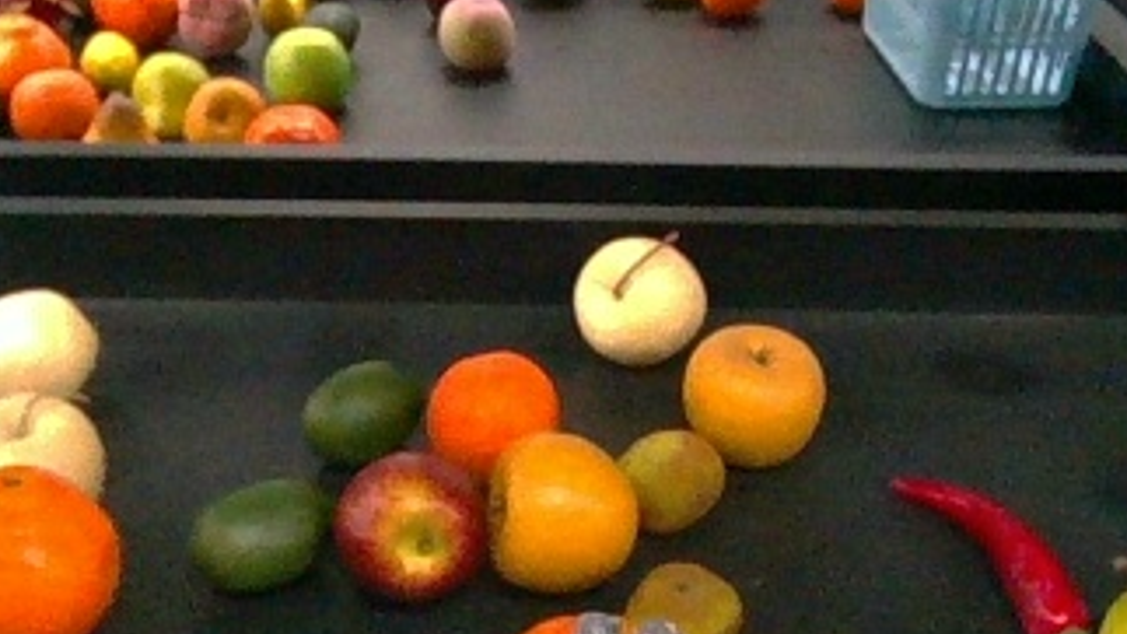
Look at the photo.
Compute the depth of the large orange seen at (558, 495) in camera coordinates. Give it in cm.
Close to 72.0 cm.

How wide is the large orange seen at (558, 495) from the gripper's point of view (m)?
Maybe 0.077 m.

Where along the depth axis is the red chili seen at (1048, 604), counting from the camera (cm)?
Depth: 70.0 cm.

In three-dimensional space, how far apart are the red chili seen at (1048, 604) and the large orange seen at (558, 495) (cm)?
I get 25.3 cm.

